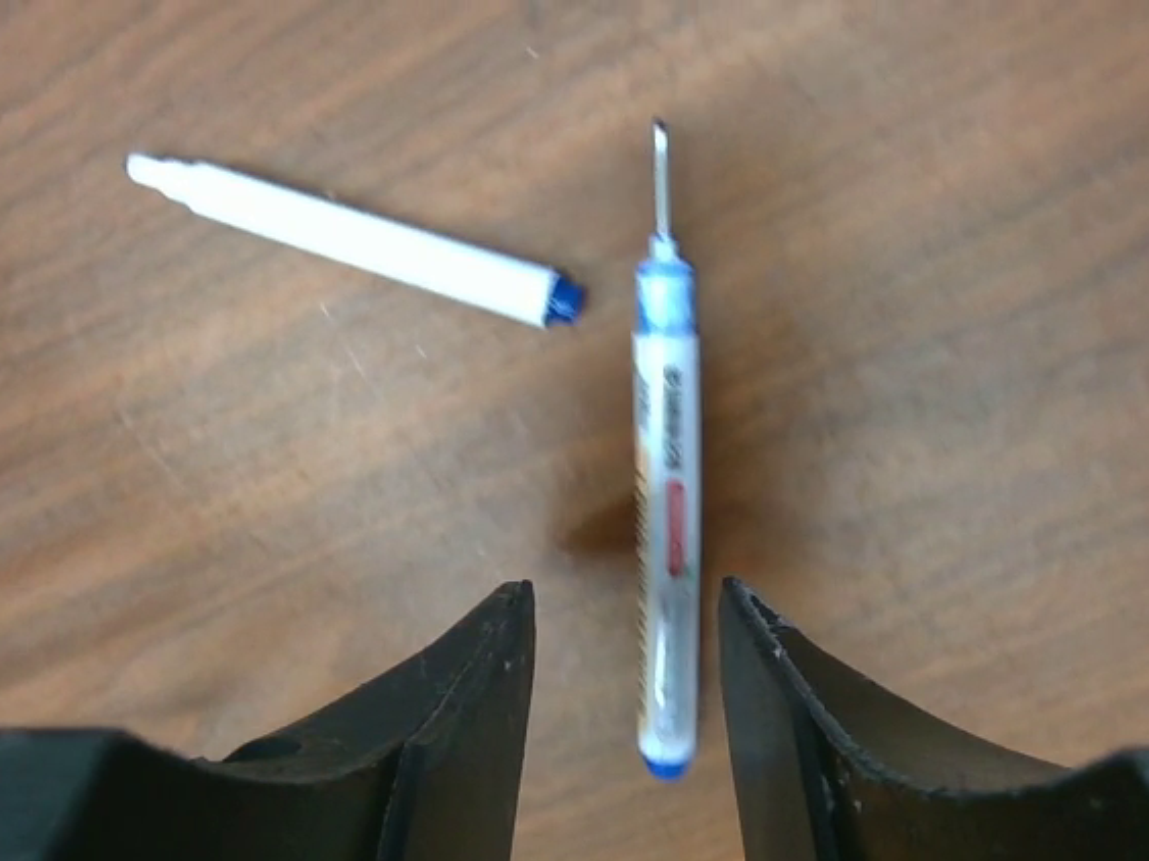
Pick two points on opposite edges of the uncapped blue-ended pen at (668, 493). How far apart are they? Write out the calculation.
True span ≈ 12.6 cm
Edge pixels: (662, 125), (673, 778)
Span in pixels = √((673 - 662)² + (778 - 125)²) = 653 px
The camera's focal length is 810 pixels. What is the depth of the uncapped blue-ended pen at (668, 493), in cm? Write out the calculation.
Depth = focal length · true span / span in pixels = 810 · 12.6 / 653 = 15.6 cm
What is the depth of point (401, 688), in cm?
9.5
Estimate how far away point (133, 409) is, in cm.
16.3
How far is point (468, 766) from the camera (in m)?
0.090
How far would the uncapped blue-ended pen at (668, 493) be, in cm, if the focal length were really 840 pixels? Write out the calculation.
Depth = focal length · true span / span in pixels = 840 · 12.6 / 653 = 16.2 cm
